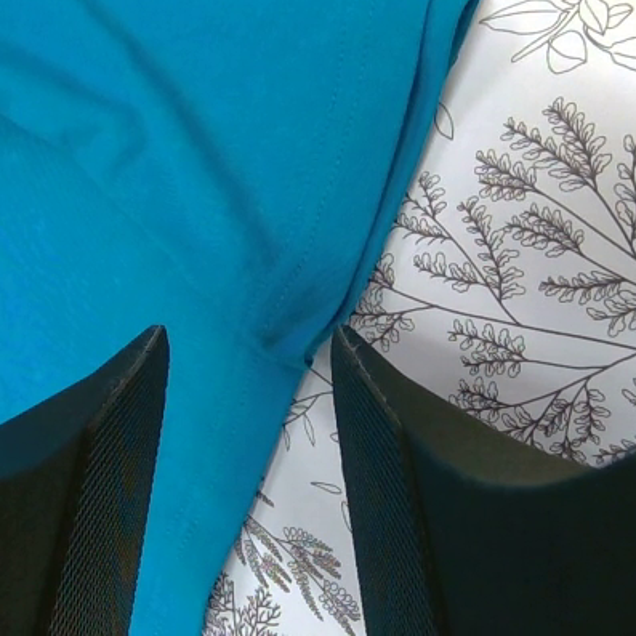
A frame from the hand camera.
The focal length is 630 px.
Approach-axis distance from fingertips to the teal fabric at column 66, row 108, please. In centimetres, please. It's 8.9 centimetres.
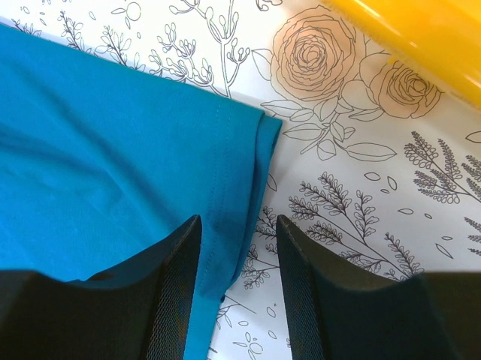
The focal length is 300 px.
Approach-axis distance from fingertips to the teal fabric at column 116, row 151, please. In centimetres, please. It's 4.3 centimetres.
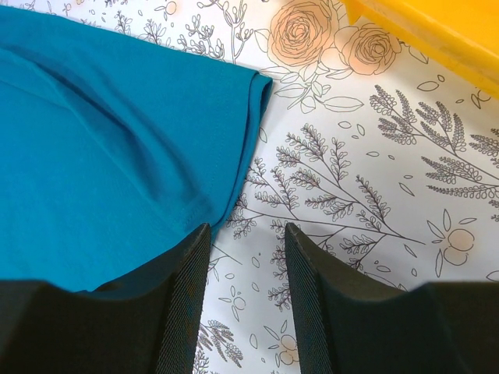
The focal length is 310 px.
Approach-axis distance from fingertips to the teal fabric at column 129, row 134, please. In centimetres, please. It's 9.0 centimetres.
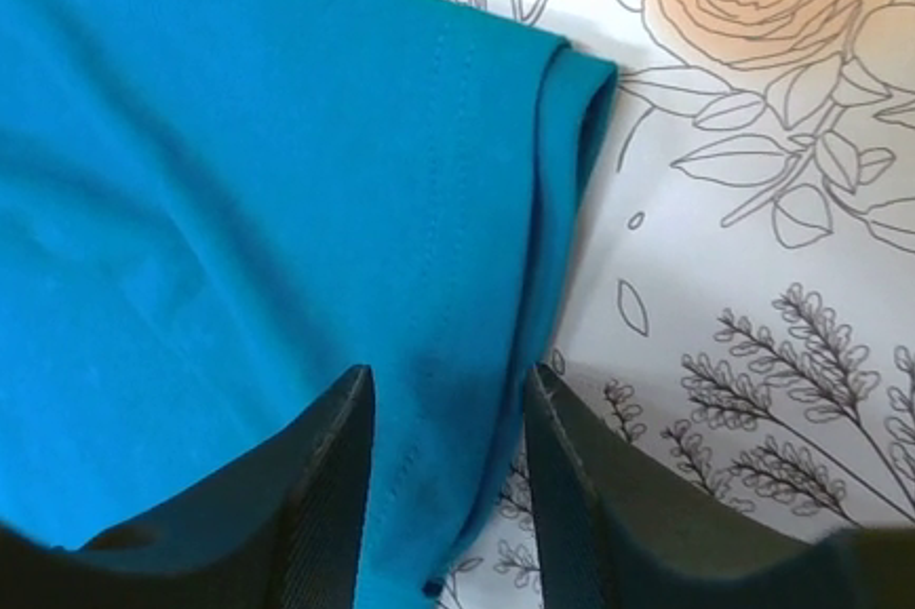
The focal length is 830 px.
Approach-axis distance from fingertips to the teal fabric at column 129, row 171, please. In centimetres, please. It's 6.4 centimetres.
